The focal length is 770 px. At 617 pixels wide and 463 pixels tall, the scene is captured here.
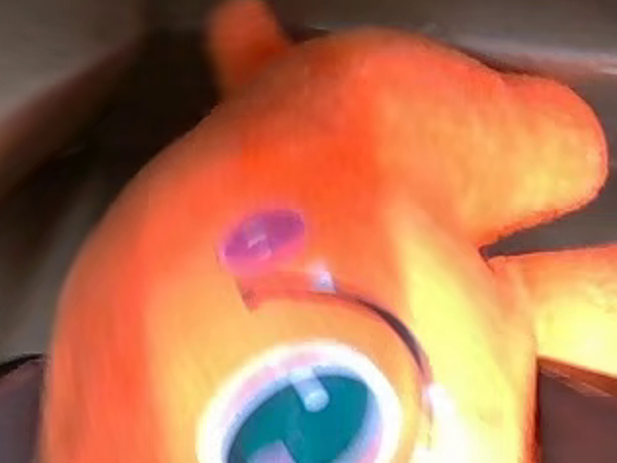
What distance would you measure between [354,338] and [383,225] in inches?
0.71

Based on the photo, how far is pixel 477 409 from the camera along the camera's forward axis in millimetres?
102

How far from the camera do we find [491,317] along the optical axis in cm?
10.8

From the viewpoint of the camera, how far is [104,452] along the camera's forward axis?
93 mm

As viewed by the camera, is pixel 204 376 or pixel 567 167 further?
pixel 567 167

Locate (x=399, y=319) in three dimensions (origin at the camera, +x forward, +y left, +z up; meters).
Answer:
(0.100, -0.011, -0.011)

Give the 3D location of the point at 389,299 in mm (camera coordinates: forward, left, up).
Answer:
(101, -10, -9)

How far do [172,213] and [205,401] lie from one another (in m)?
0.027

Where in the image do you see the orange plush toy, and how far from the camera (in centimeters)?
(301, 401), 9.3 centimeters

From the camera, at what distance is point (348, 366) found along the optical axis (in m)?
0.094

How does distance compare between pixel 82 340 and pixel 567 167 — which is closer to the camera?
pixel 82 340

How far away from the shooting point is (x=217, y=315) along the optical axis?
3.78 inches

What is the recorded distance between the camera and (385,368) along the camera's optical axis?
96 millimetres

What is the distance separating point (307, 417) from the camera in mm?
92

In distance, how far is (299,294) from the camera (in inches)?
3.88
